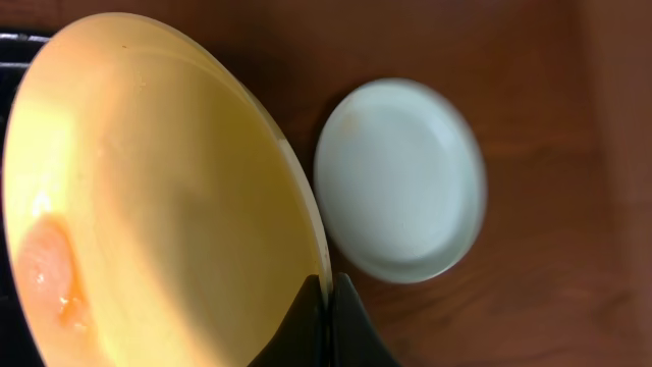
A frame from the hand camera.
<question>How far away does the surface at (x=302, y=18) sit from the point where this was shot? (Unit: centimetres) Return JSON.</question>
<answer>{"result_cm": 31.6}</answer>
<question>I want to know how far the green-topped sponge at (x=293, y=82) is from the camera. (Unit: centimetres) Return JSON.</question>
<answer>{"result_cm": null}</answer>
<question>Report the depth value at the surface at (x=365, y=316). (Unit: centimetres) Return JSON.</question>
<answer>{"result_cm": 7.0}</answer>
